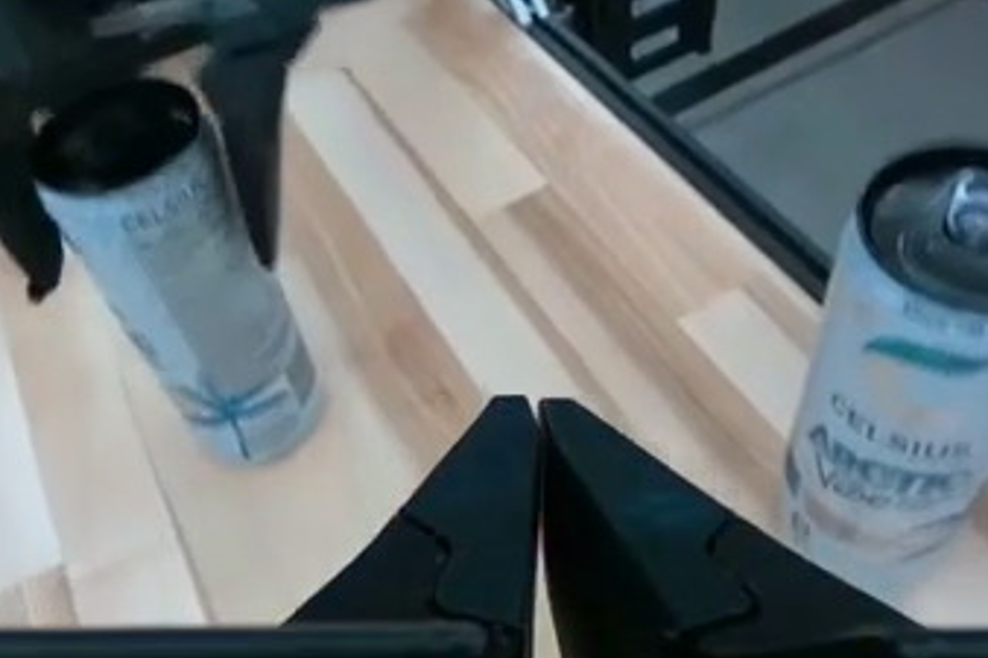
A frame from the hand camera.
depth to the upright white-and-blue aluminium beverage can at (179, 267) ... 12 in.
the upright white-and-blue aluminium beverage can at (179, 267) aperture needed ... 2 in.
